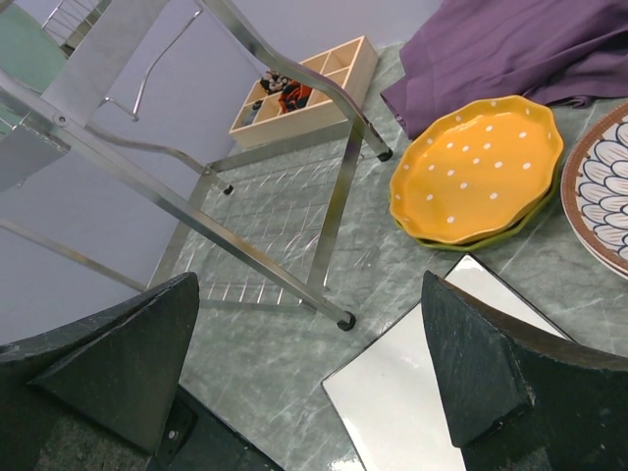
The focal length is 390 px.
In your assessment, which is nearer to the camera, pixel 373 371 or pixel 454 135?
pixel 373 371

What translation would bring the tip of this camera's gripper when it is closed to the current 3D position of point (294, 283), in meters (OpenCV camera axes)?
(-0.022, 0.033, 0.250)

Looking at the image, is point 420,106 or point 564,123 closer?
point 564,123

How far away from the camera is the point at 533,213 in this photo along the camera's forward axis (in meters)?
0.38

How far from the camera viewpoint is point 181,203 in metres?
0.30

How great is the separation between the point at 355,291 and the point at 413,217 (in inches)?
4.64

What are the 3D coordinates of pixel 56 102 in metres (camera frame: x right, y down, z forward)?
(-0.171, -0.085, 0.247)

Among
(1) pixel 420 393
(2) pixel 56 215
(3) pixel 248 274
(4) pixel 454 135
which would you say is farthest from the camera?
(2) pixel 56 215

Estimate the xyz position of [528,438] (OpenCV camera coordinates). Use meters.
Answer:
(0.038, 0.038, 0.070)

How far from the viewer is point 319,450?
411mm

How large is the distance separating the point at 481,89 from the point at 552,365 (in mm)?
498

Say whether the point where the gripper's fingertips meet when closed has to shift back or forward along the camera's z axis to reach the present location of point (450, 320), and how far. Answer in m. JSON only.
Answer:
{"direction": "back", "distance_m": 0.037}

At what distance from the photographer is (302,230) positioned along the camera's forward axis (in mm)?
612

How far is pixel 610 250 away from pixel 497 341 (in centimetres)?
29.8

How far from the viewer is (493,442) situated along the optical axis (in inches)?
3.33

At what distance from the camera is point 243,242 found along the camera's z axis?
35.2 centimetres

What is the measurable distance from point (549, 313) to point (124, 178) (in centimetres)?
37.4

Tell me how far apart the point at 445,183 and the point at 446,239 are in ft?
0.27

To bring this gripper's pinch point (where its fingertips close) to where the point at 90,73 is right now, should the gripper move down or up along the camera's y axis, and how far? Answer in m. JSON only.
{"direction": "up", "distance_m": 0.131}

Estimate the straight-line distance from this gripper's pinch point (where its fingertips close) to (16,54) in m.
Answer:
0.23

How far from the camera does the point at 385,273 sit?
0.48 m

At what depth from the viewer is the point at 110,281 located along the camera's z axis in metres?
0.80

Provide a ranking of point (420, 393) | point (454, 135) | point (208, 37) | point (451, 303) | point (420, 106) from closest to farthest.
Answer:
point (451, 303) → point (420, 393) → point (454, 135) → point (420, 106) → point (208, 37)

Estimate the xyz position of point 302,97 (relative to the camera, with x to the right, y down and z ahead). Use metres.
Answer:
(-0.034, -0.251, 0.711)

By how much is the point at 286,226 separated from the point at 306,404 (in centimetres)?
29.1

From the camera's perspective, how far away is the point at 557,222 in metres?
0.38

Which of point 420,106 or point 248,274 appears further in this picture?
point 248,274
